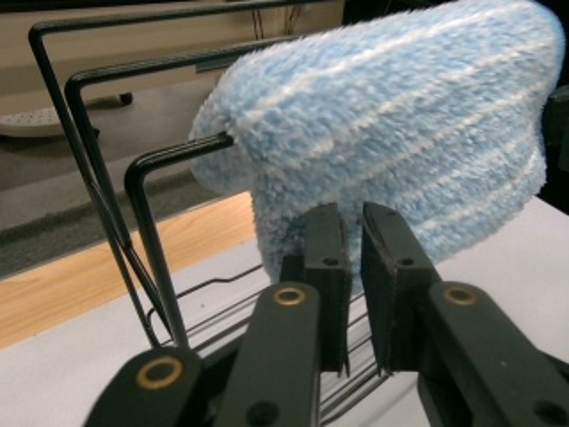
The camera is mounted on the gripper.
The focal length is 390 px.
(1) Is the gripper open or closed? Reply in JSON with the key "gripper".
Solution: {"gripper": "closed"}
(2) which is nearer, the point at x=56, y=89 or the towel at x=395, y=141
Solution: towel at x=395, y=141
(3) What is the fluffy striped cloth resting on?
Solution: The cloth is hanging on a black wire rack.
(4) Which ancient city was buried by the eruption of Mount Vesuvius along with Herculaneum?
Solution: Pompeii
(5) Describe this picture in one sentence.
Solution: A black robot gripper is in front of a fluffy light blue cloth with white stripes, which hangs on a black wire rack on a white surface.
